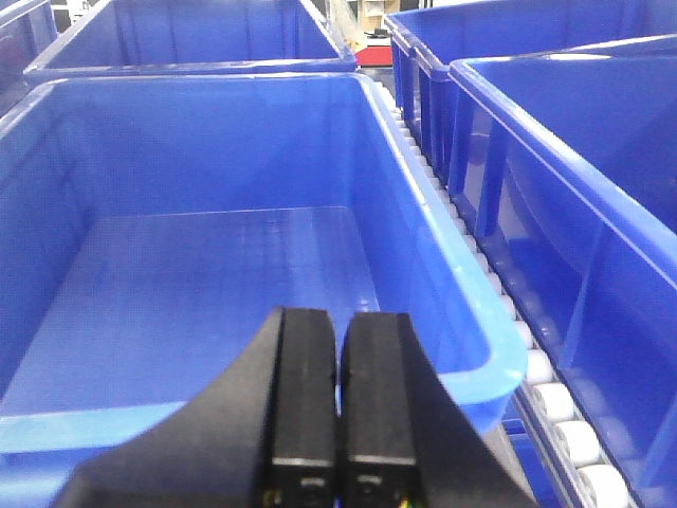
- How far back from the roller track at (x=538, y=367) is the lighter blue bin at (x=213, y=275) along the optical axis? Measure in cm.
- 8.7 cm.
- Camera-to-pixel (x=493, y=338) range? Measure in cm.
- 22.1 cm.
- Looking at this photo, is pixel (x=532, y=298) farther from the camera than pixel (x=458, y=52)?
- No.
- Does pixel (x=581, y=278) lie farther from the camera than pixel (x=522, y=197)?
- No.
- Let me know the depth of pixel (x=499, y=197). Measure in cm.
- 50.4 cm.
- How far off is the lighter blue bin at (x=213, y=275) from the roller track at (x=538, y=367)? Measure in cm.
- 29.9 cm.
